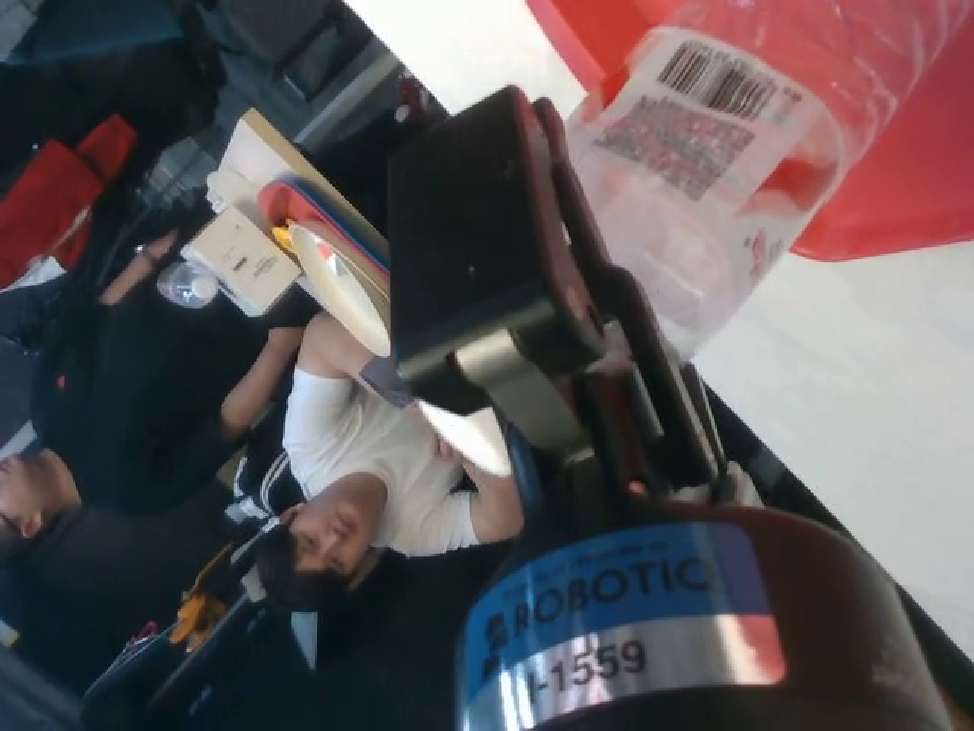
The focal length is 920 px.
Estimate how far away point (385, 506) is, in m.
1.984
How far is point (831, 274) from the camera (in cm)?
48.6
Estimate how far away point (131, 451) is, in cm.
211.7
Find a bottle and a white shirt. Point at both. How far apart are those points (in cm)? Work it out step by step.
Bottle: at (184, 282), depth ≈ 141.2 cm
White shirt: at (343, 433), depth ≈ 194.3 cm
Gap in the image plane ≈ 30.2 cm
Depth gap = 194.3 − 141.2 = 53.1 cm
Total distance = √(gap in the image plane² + depth gap²) = √(30.2² + 53.1²) = 61.1 cm
